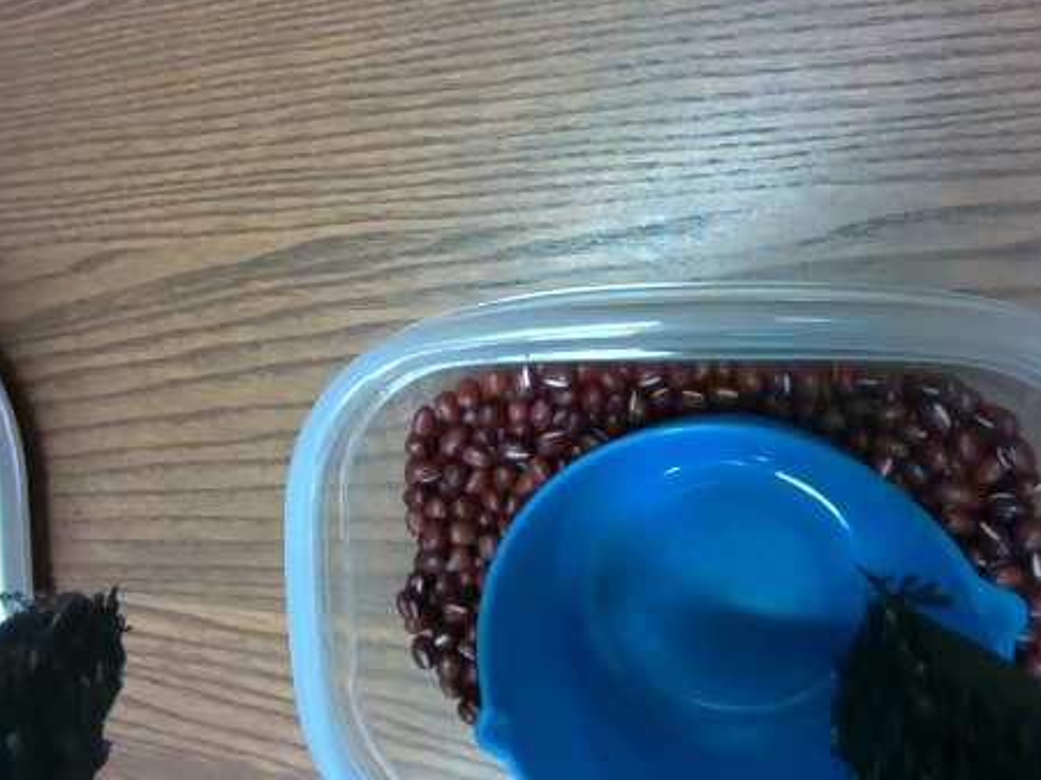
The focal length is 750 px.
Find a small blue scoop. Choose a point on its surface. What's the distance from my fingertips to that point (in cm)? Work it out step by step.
Where the fingertips would meet: at (490, 635), depth ~ 9.5 cm
Small blue scoop: at (674, 598), depth ~ 15.0 cm
Ahead = object depth - fingertip depth = 15.0 - 9.5 = 5.5 cm
Right of the fingertips ~ 3.7 cm
Down from the fingertips ~ 1.3 cm
Total distance = sqrt(ahead**2 + right**2 + down**2) = sqrt(5.5**2 + 3.7**2 + 1.3**2) = 6.8 cm
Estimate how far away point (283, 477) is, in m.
0.24
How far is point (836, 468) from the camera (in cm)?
12.3
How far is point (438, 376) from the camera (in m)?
0.17
